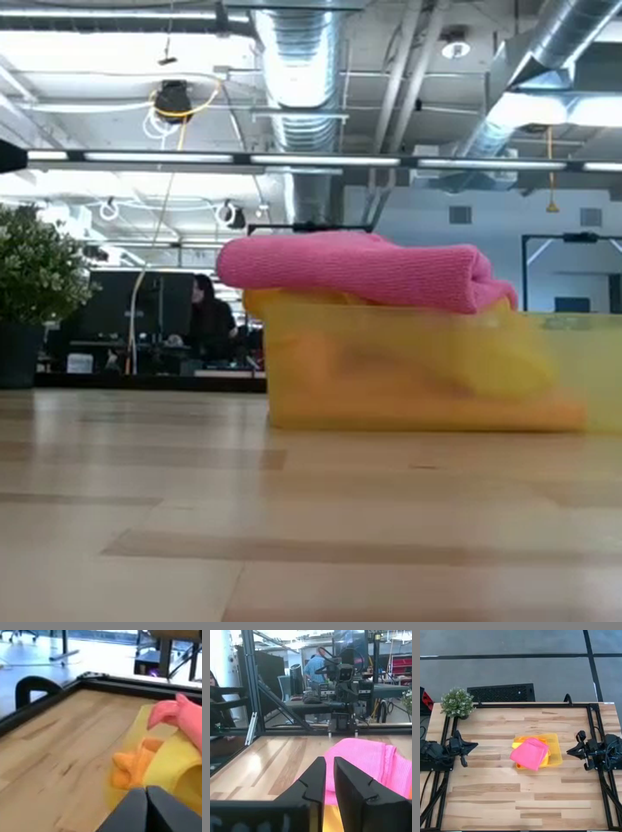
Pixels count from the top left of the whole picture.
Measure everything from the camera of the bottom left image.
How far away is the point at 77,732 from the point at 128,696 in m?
0.234

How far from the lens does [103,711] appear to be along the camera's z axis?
0.698 meters

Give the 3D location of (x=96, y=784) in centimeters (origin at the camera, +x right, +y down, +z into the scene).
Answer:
(-0.6, 6.9, 45.0)

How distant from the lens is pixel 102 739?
1.897ft

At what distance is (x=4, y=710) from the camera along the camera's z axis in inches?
123.15

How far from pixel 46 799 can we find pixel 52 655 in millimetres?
4433

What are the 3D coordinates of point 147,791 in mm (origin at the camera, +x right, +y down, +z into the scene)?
(14, 18, 102)

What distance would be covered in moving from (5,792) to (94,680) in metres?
0.481

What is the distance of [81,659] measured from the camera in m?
4.465

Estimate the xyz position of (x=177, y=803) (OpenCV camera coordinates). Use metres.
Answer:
(0.020, 0.019, 0.090)

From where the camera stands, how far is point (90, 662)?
14.198 feet

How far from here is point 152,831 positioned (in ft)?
0.283

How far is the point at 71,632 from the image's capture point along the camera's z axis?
492.2cm

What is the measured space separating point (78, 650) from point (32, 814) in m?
4.669

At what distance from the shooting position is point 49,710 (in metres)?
0.692

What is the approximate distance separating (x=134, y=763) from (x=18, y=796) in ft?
0.545

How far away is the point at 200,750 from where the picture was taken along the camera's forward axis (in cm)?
29.5

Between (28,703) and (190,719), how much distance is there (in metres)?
0.495
